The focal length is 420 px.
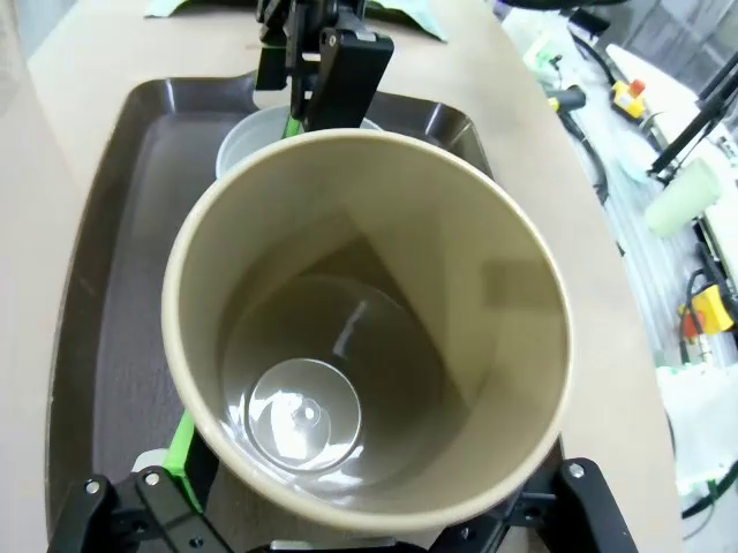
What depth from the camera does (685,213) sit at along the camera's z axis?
1.852ft

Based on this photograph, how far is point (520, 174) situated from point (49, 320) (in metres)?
0.40

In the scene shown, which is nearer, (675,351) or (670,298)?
(675,351)

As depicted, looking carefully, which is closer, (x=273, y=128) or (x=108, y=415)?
(x=108, y=415)

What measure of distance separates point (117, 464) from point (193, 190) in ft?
0.60

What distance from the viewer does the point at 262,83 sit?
0.26 metres

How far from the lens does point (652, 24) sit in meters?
2.44

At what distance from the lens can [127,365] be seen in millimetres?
208

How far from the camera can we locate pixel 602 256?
1.147ft

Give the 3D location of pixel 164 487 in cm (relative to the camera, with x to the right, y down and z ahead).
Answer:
(-4.6, 4.8, 8.4)

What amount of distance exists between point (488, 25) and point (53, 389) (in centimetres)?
66.4

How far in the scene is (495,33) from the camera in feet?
1.69

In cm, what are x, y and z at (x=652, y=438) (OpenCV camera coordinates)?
(24.5, 12.9, 27.4)

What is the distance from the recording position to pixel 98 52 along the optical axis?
0.32 m

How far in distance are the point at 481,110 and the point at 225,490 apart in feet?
1.34

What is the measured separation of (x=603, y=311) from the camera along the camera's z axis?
0.32m

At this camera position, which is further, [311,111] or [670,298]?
[670,298]
